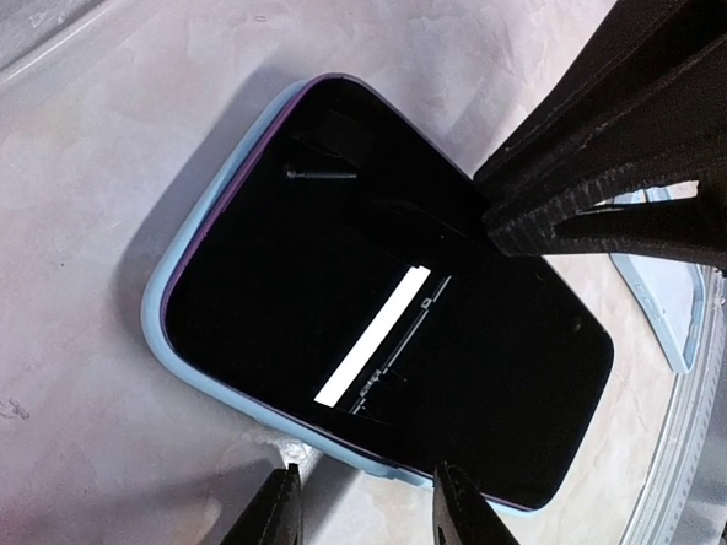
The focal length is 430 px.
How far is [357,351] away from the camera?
9.5 centimetres

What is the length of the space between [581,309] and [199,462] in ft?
0.43

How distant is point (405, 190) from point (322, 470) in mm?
73

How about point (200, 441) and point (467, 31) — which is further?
point (467, 31)

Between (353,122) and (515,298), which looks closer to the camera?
(353,122)

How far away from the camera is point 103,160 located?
7.8cm

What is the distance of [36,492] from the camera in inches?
2.55

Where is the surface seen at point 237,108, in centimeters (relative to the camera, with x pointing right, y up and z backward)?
(-3.0, 3.9, -9.5)

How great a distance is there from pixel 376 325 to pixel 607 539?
8.62 inches

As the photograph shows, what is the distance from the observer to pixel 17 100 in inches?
2.63

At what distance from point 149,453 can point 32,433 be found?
2.6 cm

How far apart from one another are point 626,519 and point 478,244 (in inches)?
8.94

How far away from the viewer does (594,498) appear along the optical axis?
17.8 cm

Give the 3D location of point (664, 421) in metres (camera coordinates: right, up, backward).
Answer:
(0.204, -0.101, -0.232)

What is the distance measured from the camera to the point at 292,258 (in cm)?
8.8

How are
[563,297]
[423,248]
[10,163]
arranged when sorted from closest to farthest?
[10,163] → [423,248] → [563,297]

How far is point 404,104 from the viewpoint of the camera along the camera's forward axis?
12.2cm

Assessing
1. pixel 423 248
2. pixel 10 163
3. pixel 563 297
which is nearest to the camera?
pixel 10 163

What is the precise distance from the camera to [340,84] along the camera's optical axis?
0.09 metres

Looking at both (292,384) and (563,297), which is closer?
(292,384)

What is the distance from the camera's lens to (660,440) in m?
0.23

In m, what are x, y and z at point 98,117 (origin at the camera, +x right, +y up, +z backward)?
(-0.057, 0.033, -0.077)

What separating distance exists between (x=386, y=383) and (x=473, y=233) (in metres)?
0.05
